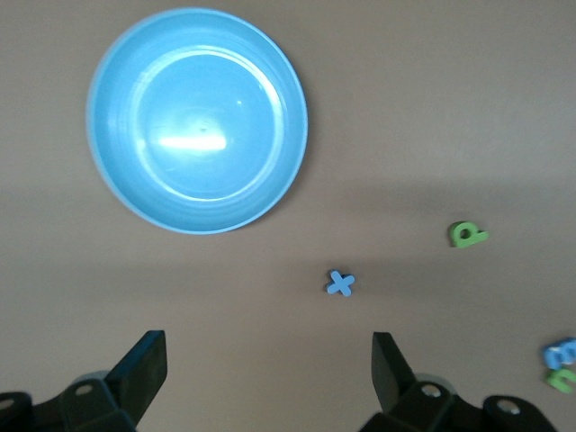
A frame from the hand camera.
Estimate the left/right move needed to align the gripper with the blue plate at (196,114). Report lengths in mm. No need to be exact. Left: 80 millimetres
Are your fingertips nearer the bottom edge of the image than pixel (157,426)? No
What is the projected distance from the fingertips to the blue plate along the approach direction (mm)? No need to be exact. 181 millimetres
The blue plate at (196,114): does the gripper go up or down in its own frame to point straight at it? Up
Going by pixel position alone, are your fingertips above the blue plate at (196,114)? No
